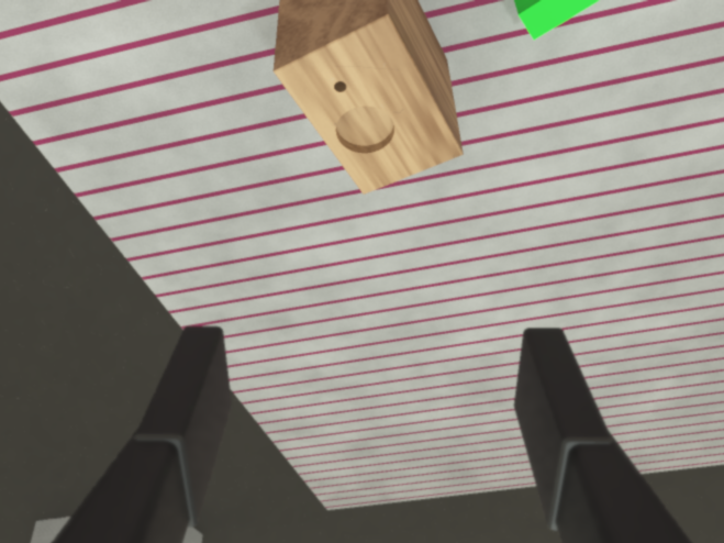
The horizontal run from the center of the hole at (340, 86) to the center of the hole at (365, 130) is 0.025 m.
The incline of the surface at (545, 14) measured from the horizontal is 0°.
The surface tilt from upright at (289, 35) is 0°.
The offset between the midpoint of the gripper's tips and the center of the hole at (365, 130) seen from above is 0.082 m.
